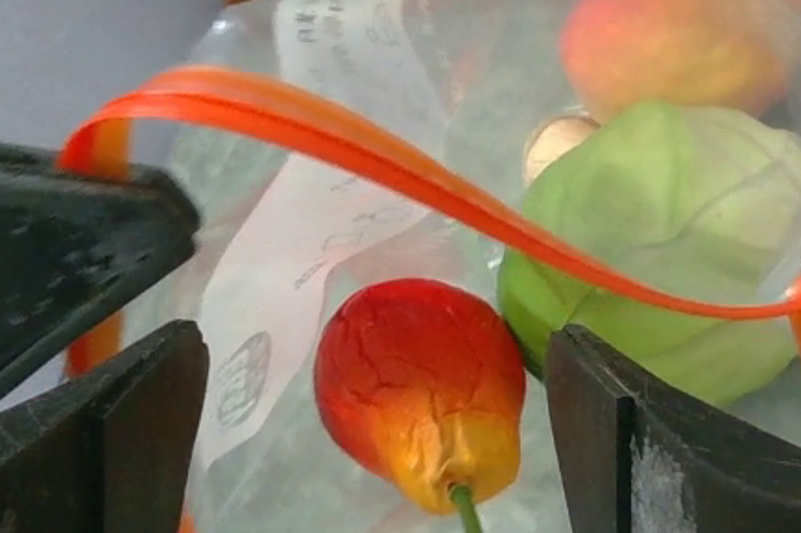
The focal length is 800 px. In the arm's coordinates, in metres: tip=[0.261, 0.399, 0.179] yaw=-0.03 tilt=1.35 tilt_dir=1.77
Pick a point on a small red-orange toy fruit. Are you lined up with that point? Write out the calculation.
Small red-orange toy fruit: pixel (419, 388)
Spot straight below the gripper: (480, 372)
Offset right in the image ≈ -0.009 m
Offset up in the image ≈ -0.003 m
Image right, in the arm's axes = (cos(yaw), sin(yaw)) = (cos(-0.03), sin(-0.03)) = (1.000, -0.030)
Image up, in the arm's axes = (-sin(yaw), cos(yaw)) = (0.030, 1.000)
Move = offset right * image right + offset up * image up = -0.009 * (1.000, -0.030) + (-0.003) * (0.030, 1.000) = (-0.009, -0.003) m
Target = tip + move = (0.261, 0.399) + (-0.009, -0.003) = (0.252, 0.396) m
Distance to move = sqrt((-0.009)^2 + (-0.003)^2) = 0.009 m
Lined up (within 0.02 m)? 0.009 < 0.02, so yes
